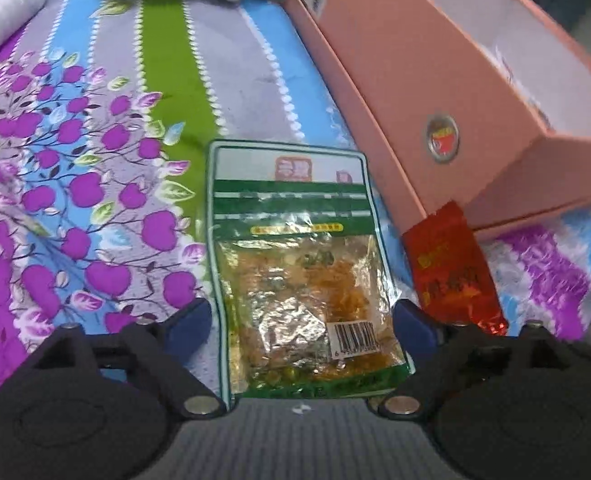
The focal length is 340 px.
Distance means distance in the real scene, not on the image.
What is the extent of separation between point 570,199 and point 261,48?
0.29 metres

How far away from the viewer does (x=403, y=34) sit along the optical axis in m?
0.16

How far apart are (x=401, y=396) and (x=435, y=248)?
0.12m

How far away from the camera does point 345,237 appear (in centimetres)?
19.0

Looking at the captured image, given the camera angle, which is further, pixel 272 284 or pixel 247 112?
pixel 247 112

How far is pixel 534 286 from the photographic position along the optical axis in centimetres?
21.3

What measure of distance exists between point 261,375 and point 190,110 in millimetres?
177

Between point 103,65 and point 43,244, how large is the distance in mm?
166

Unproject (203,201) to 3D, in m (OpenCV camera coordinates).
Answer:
(-0.052, -0.022, 0.188)

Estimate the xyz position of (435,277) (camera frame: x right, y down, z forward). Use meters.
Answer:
(0.076, 0.021, 0.173)

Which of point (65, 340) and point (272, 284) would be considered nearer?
point (65, 340)

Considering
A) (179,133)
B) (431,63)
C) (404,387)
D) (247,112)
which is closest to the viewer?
(404,387)

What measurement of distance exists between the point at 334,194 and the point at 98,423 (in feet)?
0.57

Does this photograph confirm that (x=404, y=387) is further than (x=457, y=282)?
No

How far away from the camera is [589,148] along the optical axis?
12.3 cm

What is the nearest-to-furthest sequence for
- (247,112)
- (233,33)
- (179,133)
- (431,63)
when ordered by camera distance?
(431,63) → (179,133) → (247,112) → (233,33)

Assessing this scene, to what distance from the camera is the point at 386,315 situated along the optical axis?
0.575 feet

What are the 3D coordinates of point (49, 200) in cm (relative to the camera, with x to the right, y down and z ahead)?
(-14.8, -2.2, 16.3)

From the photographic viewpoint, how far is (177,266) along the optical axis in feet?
0.55

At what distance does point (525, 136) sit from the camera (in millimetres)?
110

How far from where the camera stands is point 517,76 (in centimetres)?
38.0

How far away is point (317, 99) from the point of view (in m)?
0.25

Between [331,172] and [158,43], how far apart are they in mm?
196
